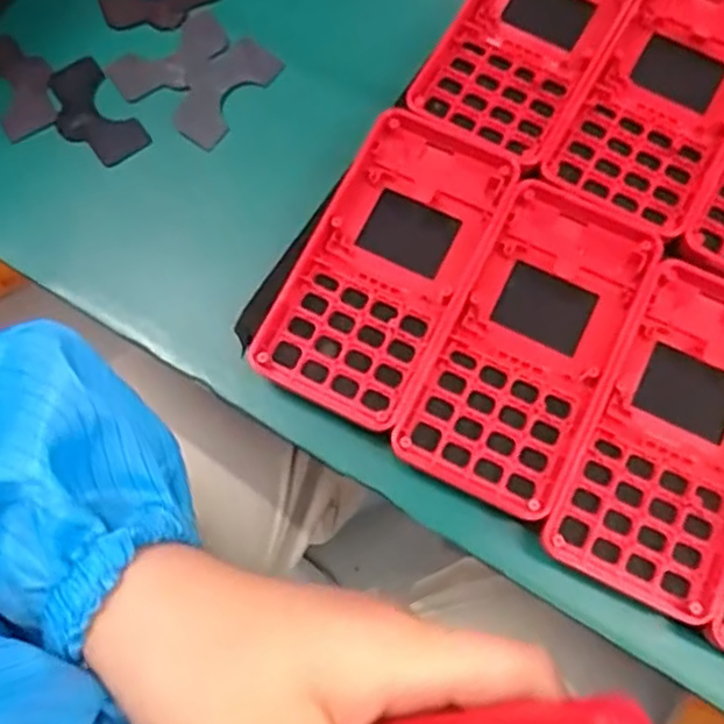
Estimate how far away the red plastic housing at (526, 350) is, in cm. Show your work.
Endpoints: (590, 207), (460, 490)
True span ≈ 11.9 cm
Span in pixels = √((590 - 460)² + (490 - 207)²) = 311 px
Focal length ≈ 750 px
Distance = focal length · true span / span in pixels = 750 · 11.9 / 311 = 28.7 cm
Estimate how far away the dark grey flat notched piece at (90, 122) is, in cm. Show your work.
Endpoints: (57, 71), (123, 161)
True span ≈ 5.1 cm
Span in pixels = √((123 - 57)² + (161 - 71)²) = 112 px
Distance = focal length · true span / span in pixels = 750 · 5.1 / 112 = 34.2 cm
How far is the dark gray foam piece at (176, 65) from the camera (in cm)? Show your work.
Endpoints: (120, 93), (224, 30)
True span ≈ 5.6 cm
Span in pixels = √((224 - 120)² + (93 - 30)²) = 122 px
Distance = focal length · true span / span in pixels = 750 · 5.6 / 122 = 34.4 cm
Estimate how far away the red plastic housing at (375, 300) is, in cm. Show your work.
Endpoints: (448, 134), (312, 401)
True span ≈ 11.9 cm
Span in pixels = √((448 - 312)² + (401 - 134)²) = 300 px
Distance = focal length · true span / span in pixels = 750 · 11.9 / 300 = 29.8 cm
